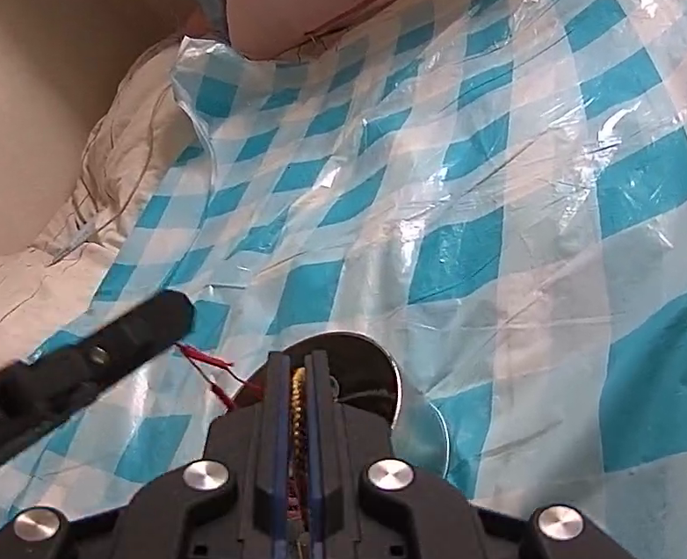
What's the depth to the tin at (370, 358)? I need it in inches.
9.5 inches

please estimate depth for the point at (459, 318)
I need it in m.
0.268 metres

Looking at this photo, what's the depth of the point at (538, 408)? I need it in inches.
8.0 inches

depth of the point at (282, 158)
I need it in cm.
62.2 centimetres

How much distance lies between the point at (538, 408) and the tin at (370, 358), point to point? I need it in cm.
7.8 centimetres

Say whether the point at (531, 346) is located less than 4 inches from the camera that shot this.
No

